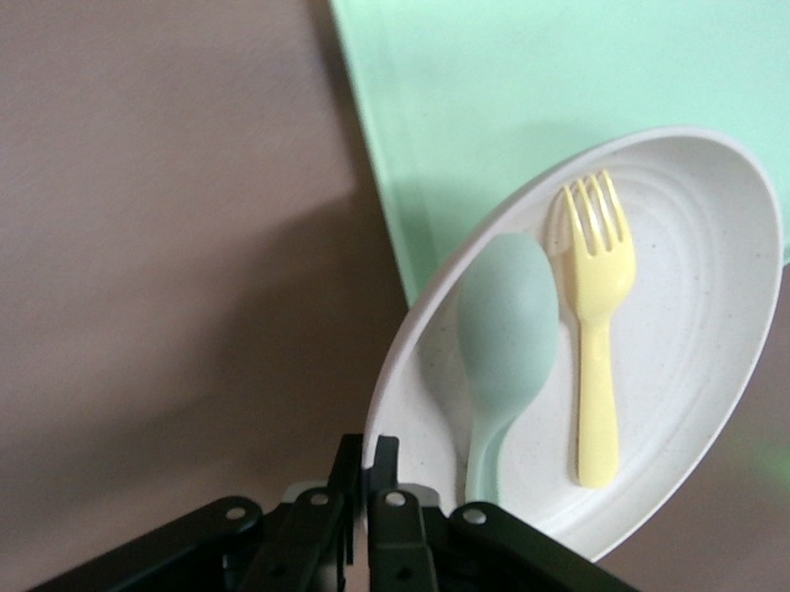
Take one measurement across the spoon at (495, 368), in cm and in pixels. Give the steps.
Physical size ≈ 2.9 cm
Opposite edges: (465, 368), (551, 368)
Size in the image = 551 - 465 = 86 px
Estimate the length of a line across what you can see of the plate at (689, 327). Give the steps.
Physical size ≈ 14.3 cm
Opposite edges: (501, 480), (706, 130)
Size in the image = √((706 - 501)² + (480 - 130)²) = 406 px
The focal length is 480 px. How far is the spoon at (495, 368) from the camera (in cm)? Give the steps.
Depth = focal length · physical size / size in the image = 480 · 2.9 / 86 = 16.2 cm
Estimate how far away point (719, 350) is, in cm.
21.0
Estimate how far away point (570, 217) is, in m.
0.16
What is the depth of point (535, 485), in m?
0.20
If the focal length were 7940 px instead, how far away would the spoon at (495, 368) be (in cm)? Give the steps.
Depth = focal length · physical size / size in the image = 7940 · 2.9 / 86 = 267.7 cm
